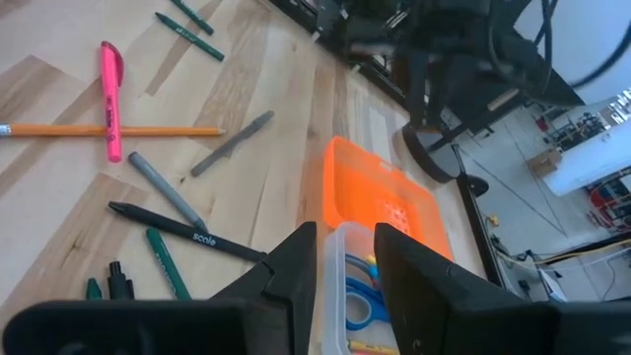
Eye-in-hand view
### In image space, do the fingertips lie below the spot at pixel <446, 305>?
No.

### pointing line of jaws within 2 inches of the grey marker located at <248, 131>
No

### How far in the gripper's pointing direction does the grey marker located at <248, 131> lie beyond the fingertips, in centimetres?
Approximately 26.7 centimetres.

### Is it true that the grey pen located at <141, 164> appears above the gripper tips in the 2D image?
Yes.

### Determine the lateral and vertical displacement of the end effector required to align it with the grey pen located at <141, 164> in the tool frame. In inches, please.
To center the grey pen located at <141, 164> on the tool axis, the gripper moves 6.0 inches left and 0.9 inches down.

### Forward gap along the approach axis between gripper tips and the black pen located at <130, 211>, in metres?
Around 0.115 metres to go.

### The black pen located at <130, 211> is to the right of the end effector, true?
No

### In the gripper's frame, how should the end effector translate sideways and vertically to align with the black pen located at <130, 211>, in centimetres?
Move the gripper 14.8 centimetres left and 4.8 centimetres down.

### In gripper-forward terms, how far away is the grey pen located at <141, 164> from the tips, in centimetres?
That'd be 15.1 centimetres.

